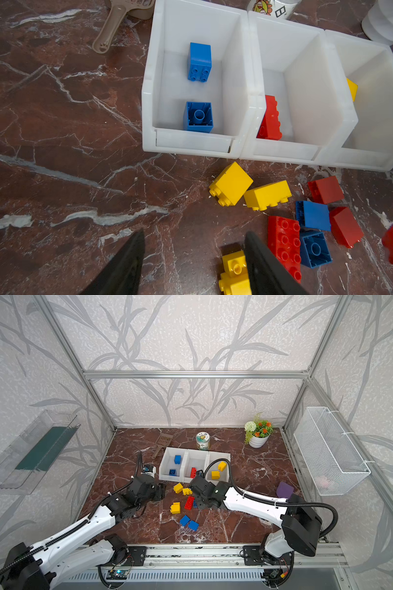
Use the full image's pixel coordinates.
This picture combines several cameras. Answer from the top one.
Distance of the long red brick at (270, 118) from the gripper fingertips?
About 0.20 meters.
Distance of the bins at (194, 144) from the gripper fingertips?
About 0.12 meters.
